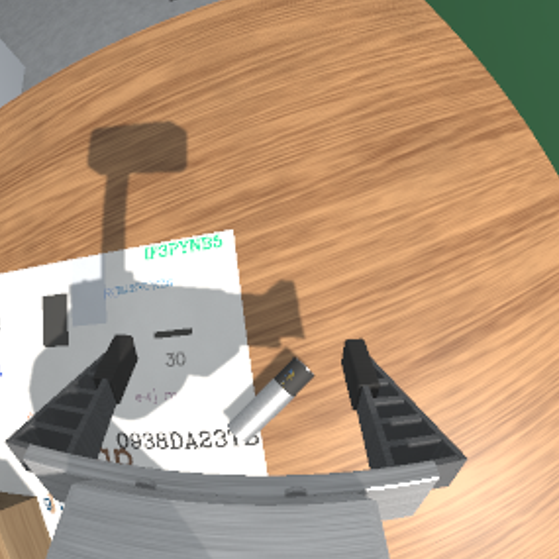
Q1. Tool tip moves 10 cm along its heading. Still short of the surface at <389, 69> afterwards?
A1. Yep

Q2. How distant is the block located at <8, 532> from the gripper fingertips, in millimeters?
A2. Around 202 mm

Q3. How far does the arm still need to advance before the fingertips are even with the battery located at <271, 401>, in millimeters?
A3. Around 18 mm

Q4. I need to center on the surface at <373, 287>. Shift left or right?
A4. Right

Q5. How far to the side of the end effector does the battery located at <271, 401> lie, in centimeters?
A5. 1.3 cm right

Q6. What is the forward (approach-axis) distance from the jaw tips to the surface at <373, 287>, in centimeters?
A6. Around 6.1 cm

